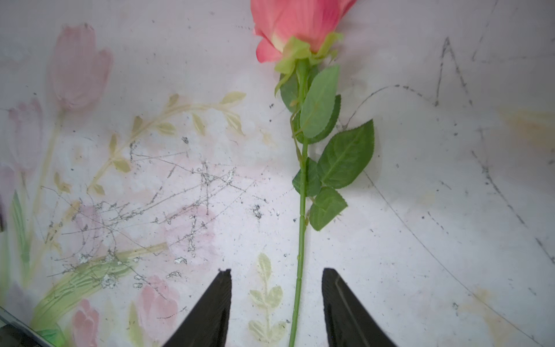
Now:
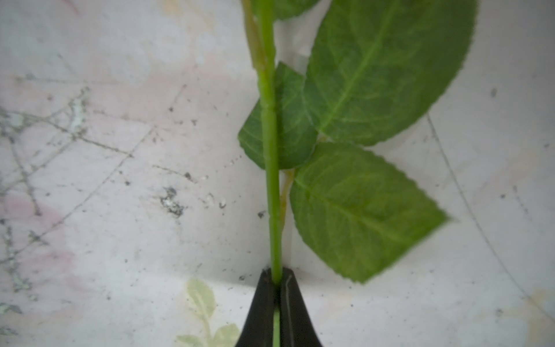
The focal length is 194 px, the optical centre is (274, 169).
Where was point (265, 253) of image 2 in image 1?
[296, 241]
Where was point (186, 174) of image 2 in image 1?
[264, 199]
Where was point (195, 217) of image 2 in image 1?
[266, 219]
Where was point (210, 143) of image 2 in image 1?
[275, 187]
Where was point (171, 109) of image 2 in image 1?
[261, 174]
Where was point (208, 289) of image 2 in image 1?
[268, 261]
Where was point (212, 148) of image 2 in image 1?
[275, 189]
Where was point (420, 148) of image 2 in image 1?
[367, 190]
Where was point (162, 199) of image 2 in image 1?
[253, 210]
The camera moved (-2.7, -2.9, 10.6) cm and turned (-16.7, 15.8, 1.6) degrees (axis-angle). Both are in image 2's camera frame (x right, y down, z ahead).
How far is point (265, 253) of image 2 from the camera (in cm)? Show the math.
In image 1: (296, 241)
Lens distortion: small, but non-square pixels can throw off triangulation
Depth by eye: about 9.2 cm
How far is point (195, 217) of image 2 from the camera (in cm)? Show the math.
In image 1: (266, 219)
Lens distortion: small
With the camera's turn undone = (266, 219) rotated by (16.7, -15.8, -1.6) degrees = (212, 163)
Disparity in y = 163 - 217 = -54 px
Pixels from centre = 163 - 169 = -6 px
Depth = (focal length * move down - pixels from centre * move ahead) / disparity = (194 * (-2.9) - (-6) * 10.6) / (-54) = (-562.6 - (-63.6)) / (-54) = -499 / (-54) = 9.2 cm
